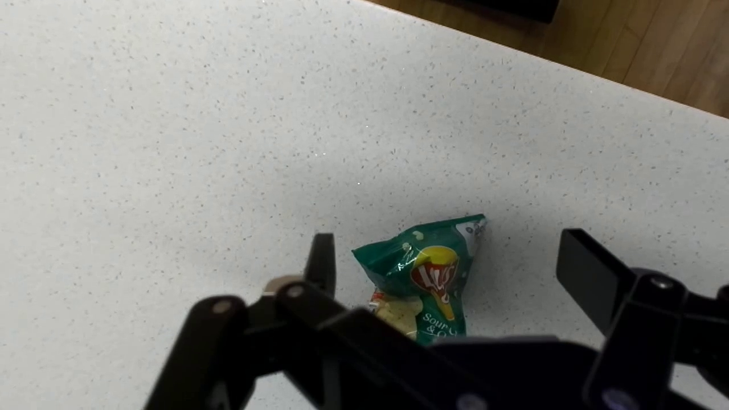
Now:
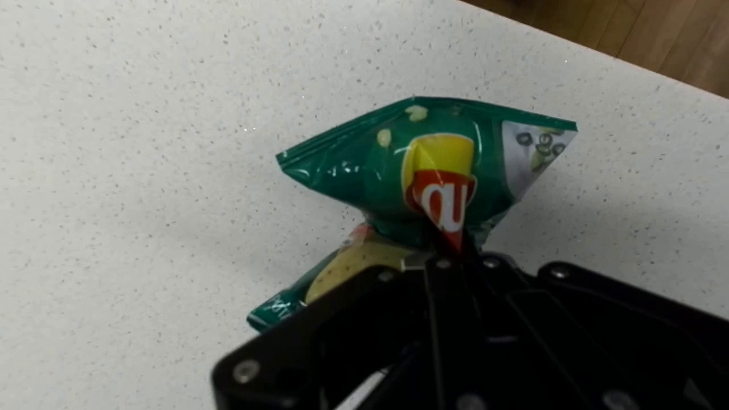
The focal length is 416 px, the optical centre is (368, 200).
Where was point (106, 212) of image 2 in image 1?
[191, 229]
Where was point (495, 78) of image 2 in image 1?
[531, 107]
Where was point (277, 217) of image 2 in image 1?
[341, 230]
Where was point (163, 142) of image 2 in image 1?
[245, 167]
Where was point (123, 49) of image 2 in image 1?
[215, 90]
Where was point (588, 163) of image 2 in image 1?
[614, 177]
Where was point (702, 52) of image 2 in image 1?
[705, 74]
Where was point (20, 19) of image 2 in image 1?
[130, 68]
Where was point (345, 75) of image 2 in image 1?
[403, 107]
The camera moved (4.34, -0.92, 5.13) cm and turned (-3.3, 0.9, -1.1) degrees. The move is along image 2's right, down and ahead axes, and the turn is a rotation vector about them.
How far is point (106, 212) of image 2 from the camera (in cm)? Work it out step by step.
In image 1: (191, 229)
Lens distortion: small
With the camera's turn undone = (191, 229) rotated by (3.3, -0.9, 1.1) degrees = (183, 202)
Disparity in x = 183 − 106 = 77 px
Pixels from centre = 183 − 368 = -185 px
Depth = (focal length × move right − pixels from centre × move ahead) ÷ disparity = (416 × 4.34 − (-185) × 5.13) ÷ 77 = (1805.44 − (-949.05)) ÷ 77 = 2754.49 ÷ 77 = 35.8 cm
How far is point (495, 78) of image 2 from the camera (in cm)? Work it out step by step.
In image 1: (531, 107)
Lens distortion: small
With the camera's turn undone = (531, 107) rotated by (3.3, -0.9, 1.1) degrees = (528, 85)
Disparity in x = 528 − 495 = 33 px
Pixels from centre = 528 − 368 = 160 px
Depth = (focal length × move right − pixels from centre × move ahead) ÷ disparity = (416 × 4.34 − 160 × 5.13) ÷ 33 = (1805.44 − 820.8) ÷ 33 = 984.64 ÷ 33 = 29.8 cm
